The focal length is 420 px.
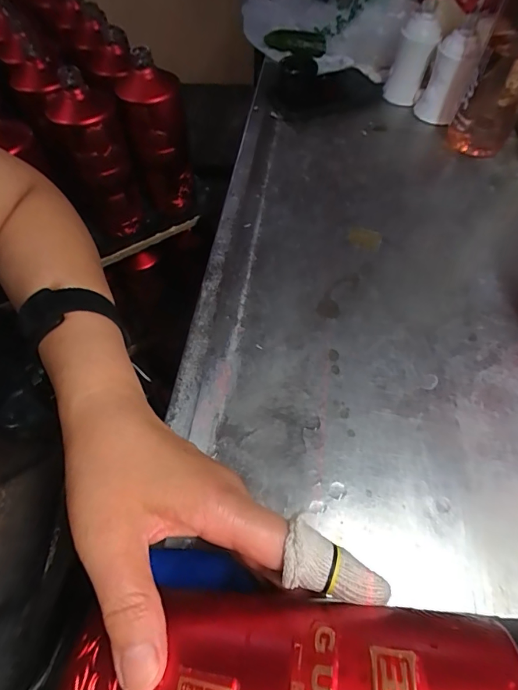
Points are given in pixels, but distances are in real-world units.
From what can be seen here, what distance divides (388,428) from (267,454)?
0.104 metres

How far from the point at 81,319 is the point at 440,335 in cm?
31.9

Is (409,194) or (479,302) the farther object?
(409,194)

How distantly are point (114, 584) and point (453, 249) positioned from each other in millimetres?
482

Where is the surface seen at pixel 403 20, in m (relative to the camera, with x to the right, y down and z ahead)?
(0.242, -0.546, 0.704)

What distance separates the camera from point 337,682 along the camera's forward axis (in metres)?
0.152

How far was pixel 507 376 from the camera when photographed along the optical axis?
382 millimetres

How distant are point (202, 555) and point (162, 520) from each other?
0.222 feet

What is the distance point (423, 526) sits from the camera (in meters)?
0.307

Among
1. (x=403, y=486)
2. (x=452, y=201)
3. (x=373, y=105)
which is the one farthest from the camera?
(x=373, y=105)

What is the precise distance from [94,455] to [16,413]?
0.115 metres

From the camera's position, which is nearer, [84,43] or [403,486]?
[403,486]

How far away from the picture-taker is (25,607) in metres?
0.241

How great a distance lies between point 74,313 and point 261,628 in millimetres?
200

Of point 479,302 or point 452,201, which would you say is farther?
point 452,201

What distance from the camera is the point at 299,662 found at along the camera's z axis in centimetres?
15.7

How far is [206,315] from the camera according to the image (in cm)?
39.7

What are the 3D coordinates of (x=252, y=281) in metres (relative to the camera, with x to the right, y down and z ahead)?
(-0.006, -0.064, 0.426)

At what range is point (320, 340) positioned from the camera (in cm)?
39.4

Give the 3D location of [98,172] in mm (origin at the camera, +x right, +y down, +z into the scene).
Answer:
(-209, -225, 545)

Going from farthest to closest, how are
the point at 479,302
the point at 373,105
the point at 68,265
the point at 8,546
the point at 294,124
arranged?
the point at 373,105 → the point at 294,124 → the point at 479,302 → the point at 68,265 → the point at 8,546

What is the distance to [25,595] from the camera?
0.791 feet

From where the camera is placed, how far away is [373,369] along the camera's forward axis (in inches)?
14.92
